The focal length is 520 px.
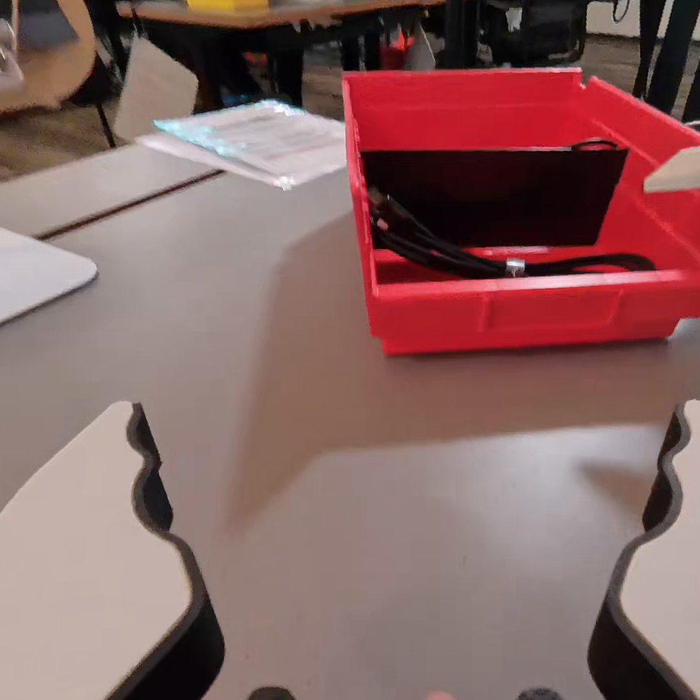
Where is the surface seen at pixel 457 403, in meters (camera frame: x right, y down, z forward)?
(0.062, 0.032, 0.284)

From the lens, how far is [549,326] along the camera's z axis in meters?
0.294

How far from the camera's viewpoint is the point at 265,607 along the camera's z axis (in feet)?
0.641

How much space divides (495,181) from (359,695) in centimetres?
34.6

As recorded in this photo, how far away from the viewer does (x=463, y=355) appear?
0.321 meters

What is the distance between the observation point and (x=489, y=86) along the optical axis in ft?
1.614

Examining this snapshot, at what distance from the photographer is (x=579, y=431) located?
10.18 inches

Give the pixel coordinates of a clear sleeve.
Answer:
(256, 141)

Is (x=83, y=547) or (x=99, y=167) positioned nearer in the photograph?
(x=83, y=547)

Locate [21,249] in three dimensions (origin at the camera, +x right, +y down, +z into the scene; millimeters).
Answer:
(-260, -75, 478)

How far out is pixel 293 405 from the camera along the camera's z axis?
29.4cm

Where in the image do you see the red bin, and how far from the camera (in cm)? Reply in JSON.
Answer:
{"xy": [532, 315], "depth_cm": 28.9}

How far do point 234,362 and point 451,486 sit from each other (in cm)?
16.2

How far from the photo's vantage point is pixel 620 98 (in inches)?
16.04

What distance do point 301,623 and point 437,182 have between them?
1.035 feet

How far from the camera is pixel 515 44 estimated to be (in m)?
3.267

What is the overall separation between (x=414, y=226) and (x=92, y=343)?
0.221m
